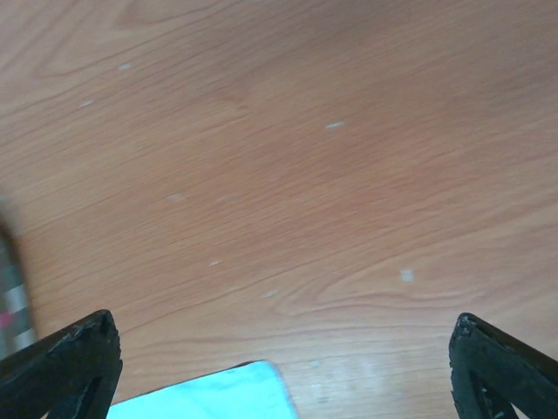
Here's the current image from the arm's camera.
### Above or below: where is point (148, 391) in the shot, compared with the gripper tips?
Below.

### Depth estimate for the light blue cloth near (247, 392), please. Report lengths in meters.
0.213

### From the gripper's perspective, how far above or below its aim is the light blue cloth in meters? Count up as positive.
-0.128

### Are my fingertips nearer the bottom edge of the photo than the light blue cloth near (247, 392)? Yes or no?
No.

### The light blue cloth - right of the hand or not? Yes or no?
No.

